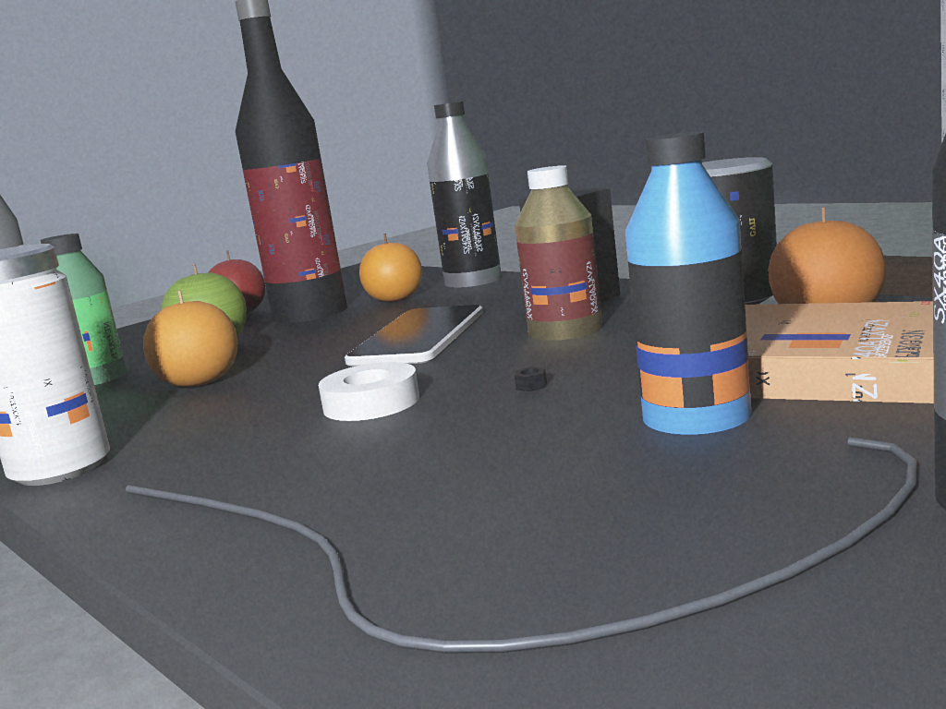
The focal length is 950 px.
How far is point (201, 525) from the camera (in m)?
0.482
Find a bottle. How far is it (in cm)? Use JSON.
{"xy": [285, 182], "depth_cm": 89.1}
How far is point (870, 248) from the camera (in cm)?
64.0
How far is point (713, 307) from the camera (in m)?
0.491
